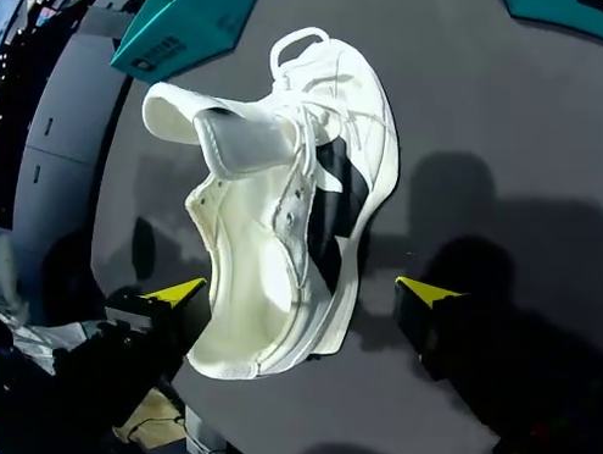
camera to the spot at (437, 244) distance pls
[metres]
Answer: 0.183
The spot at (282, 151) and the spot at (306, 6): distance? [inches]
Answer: 12.2
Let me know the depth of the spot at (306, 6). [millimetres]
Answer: 271
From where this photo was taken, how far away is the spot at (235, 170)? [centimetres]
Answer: 9.9
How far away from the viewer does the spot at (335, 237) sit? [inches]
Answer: 6.5
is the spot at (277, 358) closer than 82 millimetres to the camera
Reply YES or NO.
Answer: NO.
